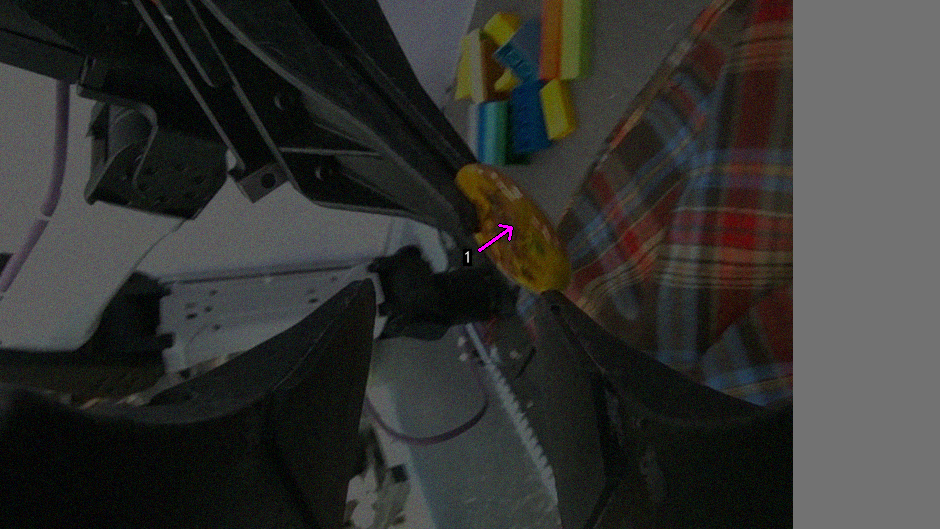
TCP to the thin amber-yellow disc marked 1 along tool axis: 0.8 cm.
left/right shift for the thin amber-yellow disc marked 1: Right by 1.5 cm.
